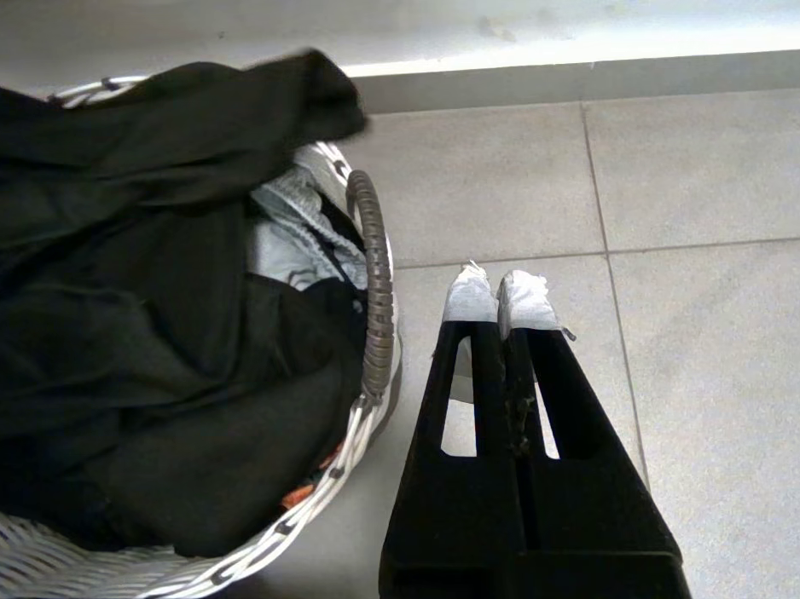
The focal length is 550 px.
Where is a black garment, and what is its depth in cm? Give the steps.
Position in the image: (129, 377)
Edges: (132, 90), (132, 544)
Apparent span = 544 - 90 = 454 px
True span ≈ 29.6 cm
Depth = focal length · true span / apparent span = 550 · 29.6 / 454 = 35.9 cm
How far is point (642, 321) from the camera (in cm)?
66.7
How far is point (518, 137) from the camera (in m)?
0.749
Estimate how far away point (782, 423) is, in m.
0.626
